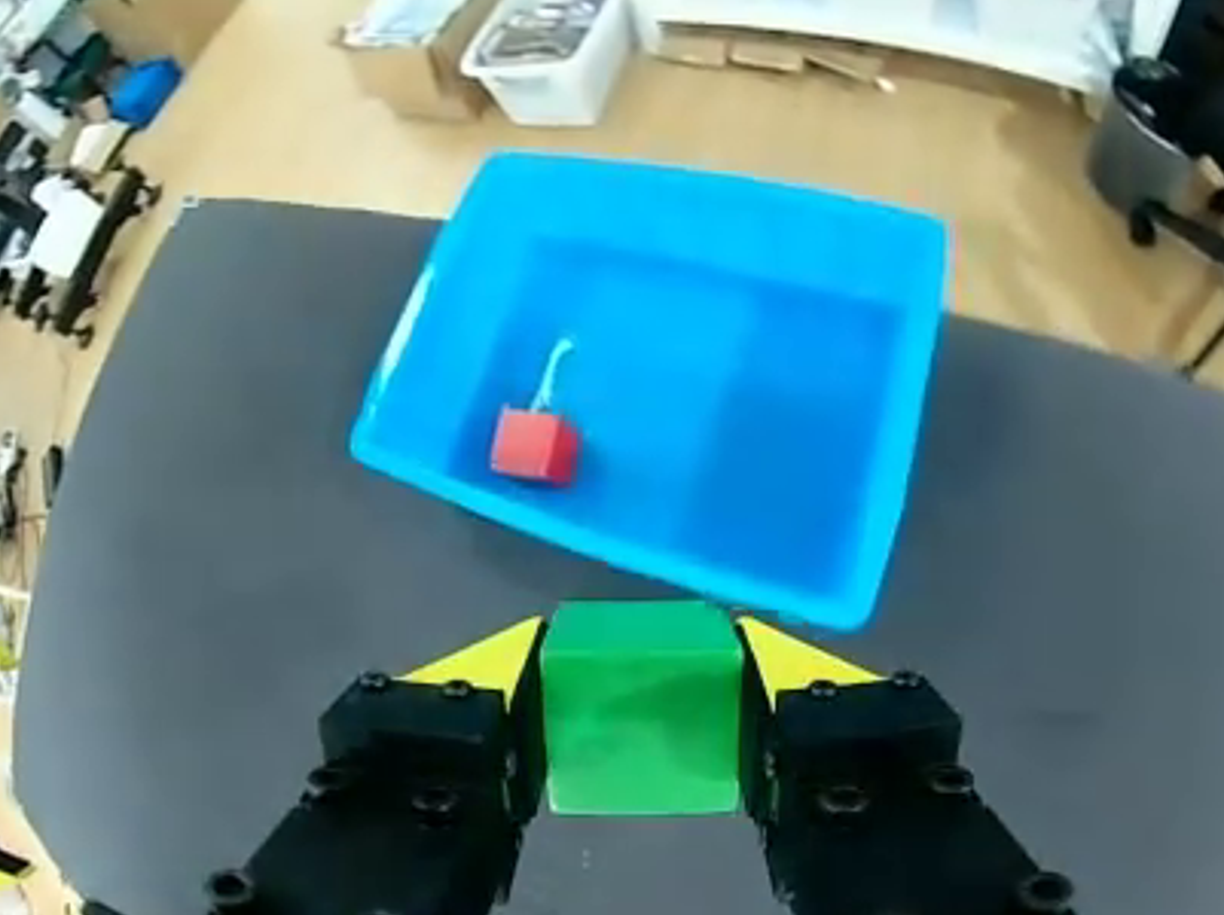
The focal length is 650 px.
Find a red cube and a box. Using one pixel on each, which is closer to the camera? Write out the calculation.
Red cube: at (538, 443), depth: about 28.4 cm
Box: at (178, 16), depth: about 185.2 cm
Compare the depths: 28.4 < 185.2
Closer to the camera: red cube
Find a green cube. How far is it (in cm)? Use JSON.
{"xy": [639, 675], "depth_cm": 9.8}
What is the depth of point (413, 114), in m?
1.44
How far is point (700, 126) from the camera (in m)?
1.29
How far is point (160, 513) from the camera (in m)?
0.35
